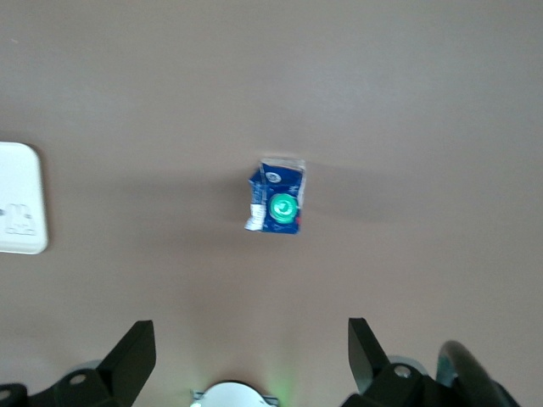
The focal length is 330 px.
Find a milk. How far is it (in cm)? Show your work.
Pixel: (278, 207)
Endpoints: (252, 193), (303, 197)
Span in the image = √((303 − 252)² + (197 − 193)²) = 51 px
Actual span ≈ 6.4 cm
Depth = focal length × actual span ÷ span in the image = 330 × 6.4 ÷ 51 = 41.4 cm
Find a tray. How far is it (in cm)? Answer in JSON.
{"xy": [18, 199], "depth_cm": 63.2}
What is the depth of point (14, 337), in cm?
71.8
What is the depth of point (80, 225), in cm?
64.3
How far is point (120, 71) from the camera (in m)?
0.570
